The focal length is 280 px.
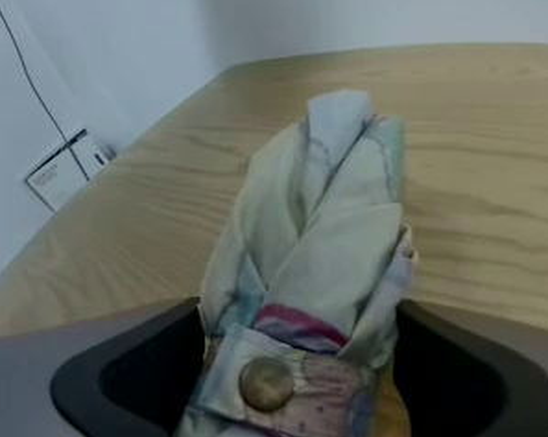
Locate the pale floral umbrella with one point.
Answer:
(321,225)

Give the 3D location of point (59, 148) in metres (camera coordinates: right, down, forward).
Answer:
(-0.815, -0.232, 0.901)

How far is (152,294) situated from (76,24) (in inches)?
36.28

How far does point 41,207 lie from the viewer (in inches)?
37.50

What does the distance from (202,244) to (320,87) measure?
21.0 centimetres

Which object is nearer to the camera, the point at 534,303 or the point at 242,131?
the point at 534,303

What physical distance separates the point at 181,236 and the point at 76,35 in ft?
3.06

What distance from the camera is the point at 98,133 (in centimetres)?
100.5

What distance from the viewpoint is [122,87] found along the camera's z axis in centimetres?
74.3

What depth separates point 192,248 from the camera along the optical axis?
0.20 metres

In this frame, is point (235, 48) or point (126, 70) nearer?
point (235, 48)

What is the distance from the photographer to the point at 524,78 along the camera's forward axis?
0.543 ft

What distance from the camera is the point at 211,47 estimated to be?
1.505 ft

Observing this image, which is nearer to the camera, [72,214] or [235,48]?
[72,214]

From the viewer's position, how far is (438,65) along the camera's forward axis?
0.23 metres

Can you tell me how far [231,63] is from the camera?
46.5 centimetres

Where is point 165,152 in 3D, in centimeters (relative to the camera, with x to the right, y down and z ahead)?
(-13.1, -7.6, 31.6)

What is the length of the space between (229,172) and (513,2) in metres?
0.34
